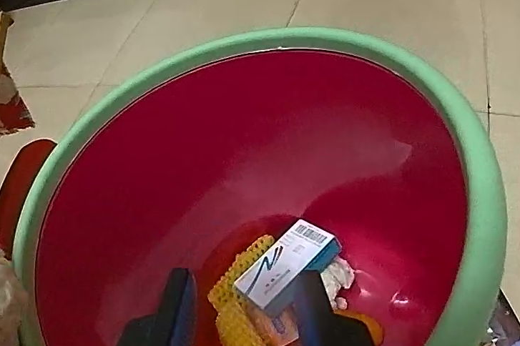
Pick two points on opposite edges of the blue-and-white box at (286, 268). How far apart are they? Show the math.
Actual size ≈ 8.8 cm
Edge pixels: (252, 303), (324, 231)
Size in pixels = √((324 - 252)² + (303 - 231)²) = 102 px
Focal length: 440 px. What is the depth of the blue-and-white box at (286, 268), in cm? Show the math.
Depth = focal length × actual size / size in pixels = 440 × 8.8 / 102 = 38.0 cm
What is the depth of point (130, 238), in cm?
30.8
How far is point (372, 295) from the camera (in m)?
0.37
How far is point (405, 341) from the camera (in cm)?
33.7
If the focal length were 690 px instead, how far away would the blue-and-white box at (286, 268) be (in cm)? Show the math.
Depth = focal length × actual size / size in pixels = 690 × 8.8 / 102 = 59.5 cm
